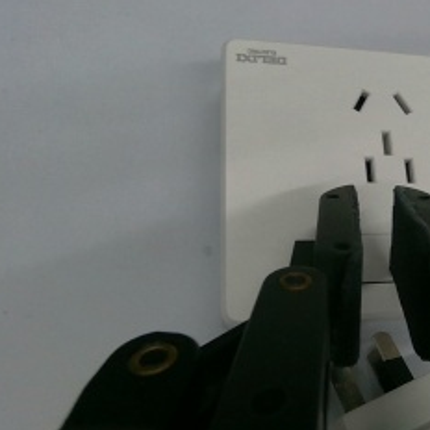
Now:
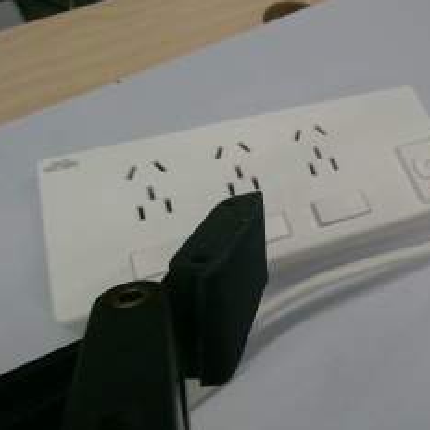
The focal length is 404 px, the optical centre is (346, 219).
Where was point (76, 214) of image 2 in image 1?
[276, 142]
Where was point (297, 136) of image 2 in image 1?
out of view
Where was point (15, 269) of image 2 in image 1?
[153, 195]
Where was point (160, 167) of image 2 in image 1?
[402, 105]
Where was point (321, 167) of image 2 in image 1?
out of view
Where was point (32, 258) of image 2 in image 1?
[179, 185]
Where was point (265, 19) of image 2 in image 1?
out of view
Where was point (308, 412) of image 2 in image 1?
out of view
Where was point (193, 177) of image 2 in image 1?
out of view
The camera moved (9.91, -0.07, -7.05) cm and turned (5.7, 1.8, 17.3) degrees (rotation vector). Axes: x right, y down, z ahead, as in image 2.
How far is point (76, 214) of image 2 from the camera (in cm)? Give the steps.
In image 1: (276, 142)
Lens distortion: small
With the camera's turn undone = (276, 142) rotated by (-5.7, -1.8, -17.3) degrees = (250, 208)
Disparity in x = 250 - 76 = 174 px
Pixels from centre = 250 - 346 = -96 px
Depth = (focal length · move right - pixels from centre · move ahead) / disparity = (404 · 9.91 - (-96) · (-7.05)) / 174 = (4003.64 - 676.8) / 174 = 3326.84 / 174 = 19.1 cm
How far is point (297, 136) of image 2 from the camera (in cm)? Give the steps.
In image 1: out of view, so can't triangulate
Depth by eye ≈ 22.5 cm
